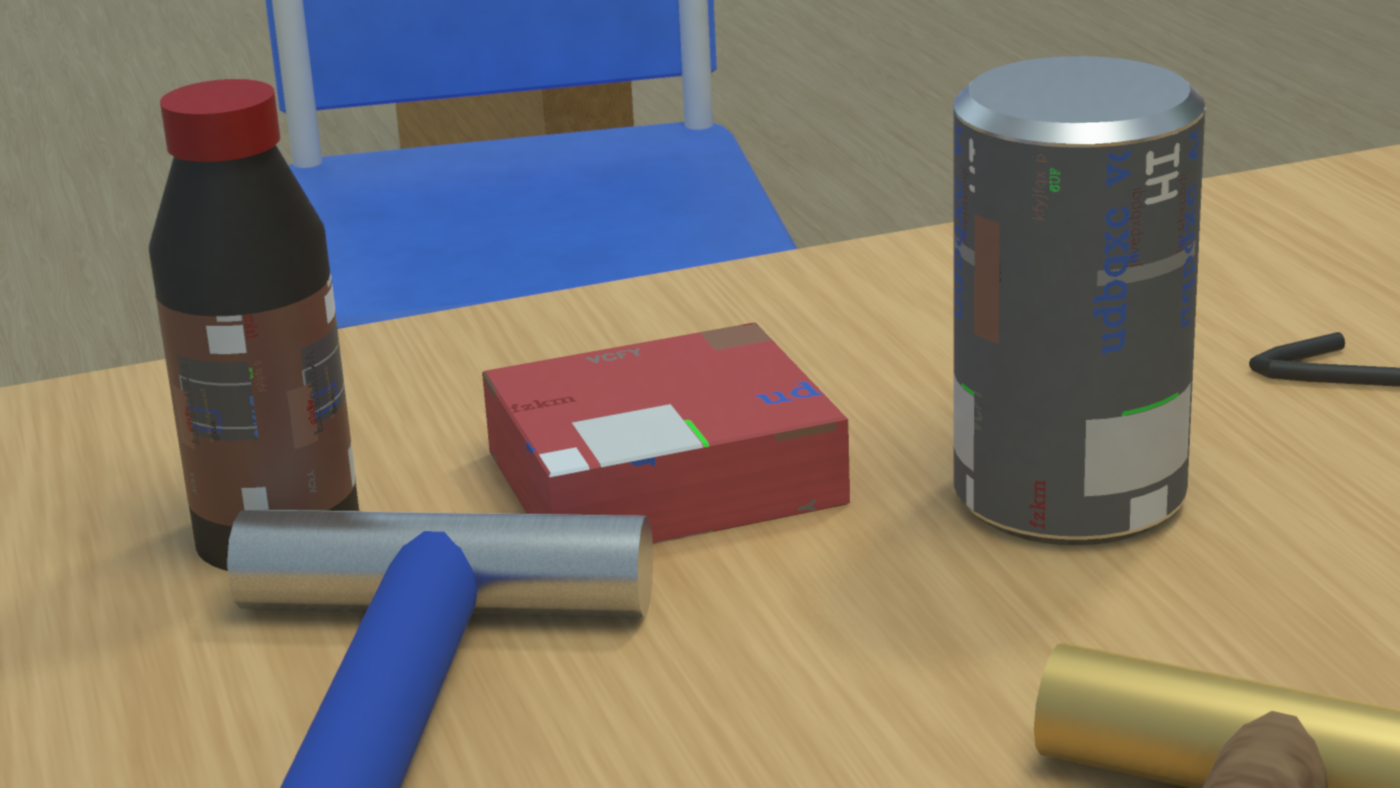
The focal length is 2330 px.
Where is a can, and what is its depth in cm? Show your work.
Position in the image: (1075, 295)
Edge pixels: (1079, 56), (1079, 544)
Span in pixels = 544 - 56 = 488 px
Actual span: about 13.3 cm
Distance = focal length * actual span / span in pixels = 2330 * 13.3 / 488 = 63.5 cm
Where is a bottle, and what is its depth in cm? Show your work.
Position in the image: (246, 318)
Edge pixels: (213, 80), (276, 509)
Span in pixels = sqrt((276 - 213)^2 + (509 - 80)^2) = 434 px
Actual span: about 11.8 cm
Distance = focal length * actual span / span in pixels = 2330 * 11.8 / 434 = 63.4 cm
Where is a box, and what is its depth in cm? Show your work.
Position in the image: (670, 433)
Edge pixels: (500, 469), (838, 409)
Span in pixels = sqrt((838 - 500)^2 + (469 - 409)^2) = 343 px
Actual span: about 10.2 cm
Distance = focal length * actual span / span in pixels = 2330 * 10.2 / 343 = 69.3 cm
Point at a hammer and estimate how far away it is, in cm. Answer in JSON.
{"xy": [421, 607], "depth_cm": 58.1}
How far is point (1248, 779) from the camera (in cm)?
49.6
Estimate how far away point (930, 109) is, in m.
3.746
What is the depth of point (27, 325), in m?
3.101
